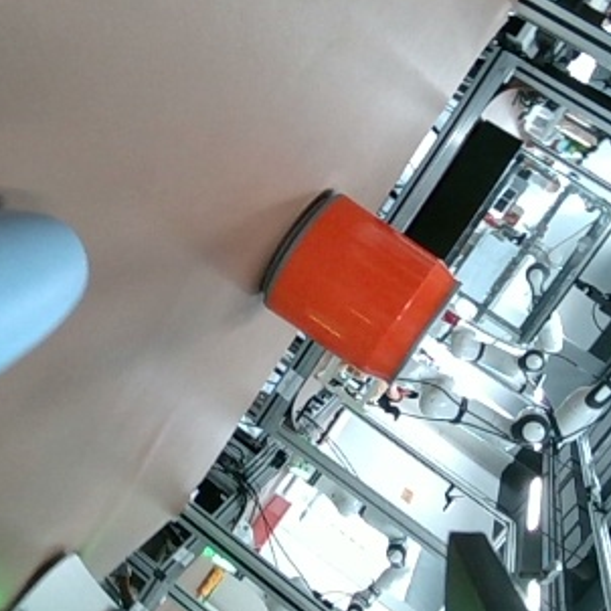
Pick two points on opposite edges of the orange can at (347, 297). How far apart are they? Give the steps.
Real size ≈ 17.0 cm
Edges: (318, 340), (395, 229)
Size in the image = √((395 - 318)² + (340 - 229)²) = 135 px
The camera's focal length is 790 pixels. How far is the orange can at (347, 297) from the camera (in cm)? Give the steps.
Distance = focal length · real size / size in the image = 790 · 17.0 / 135 = 99.5 cm
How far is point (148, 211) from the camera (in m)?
0.567
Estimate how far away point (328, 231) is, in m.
0.968
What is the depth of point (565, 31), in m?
1.285
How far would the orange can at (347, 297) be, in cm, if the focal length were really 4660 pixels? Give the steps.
Distance = focal length · real size / size in the image = 4660 · 17.0 / 135 = 586.8 cm
